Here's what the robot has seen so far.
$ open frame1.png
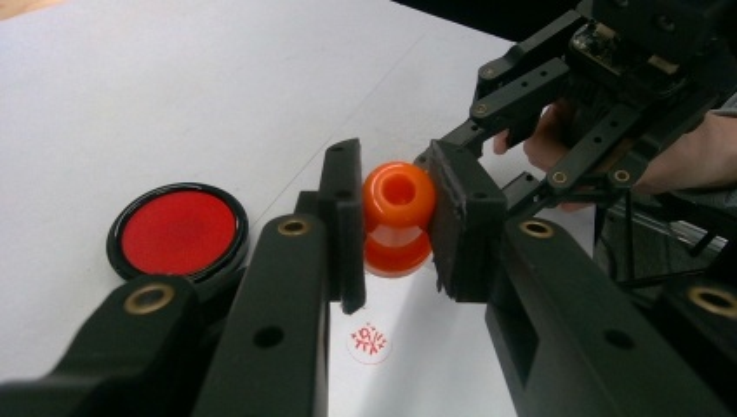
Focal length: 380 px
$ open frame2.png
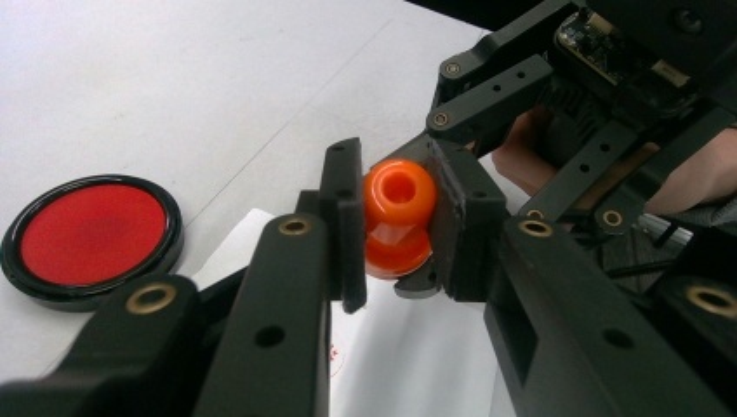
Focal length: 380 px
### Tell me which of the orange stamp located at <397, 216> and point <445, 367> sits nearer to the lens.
the orange stamp located at <397, 216>

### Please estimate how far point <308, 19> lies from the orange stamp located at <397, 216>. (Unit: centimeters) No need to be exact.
33 cm

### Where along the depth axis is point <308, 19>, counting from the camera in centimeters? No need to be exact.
36 cm

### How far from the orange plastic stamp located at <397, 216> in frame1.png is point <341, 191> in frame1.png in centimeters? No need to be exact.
2 cm

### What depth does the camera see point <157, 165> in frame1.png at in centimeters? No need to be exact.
24 cm

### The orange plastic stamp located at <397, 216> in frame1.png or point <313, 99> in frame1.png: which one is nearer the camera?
the orange plastic stamp located at <397, 216> in frame1.png

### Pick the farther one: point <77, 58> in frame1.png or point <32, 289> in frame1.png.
point <77, 58> in frame1.png

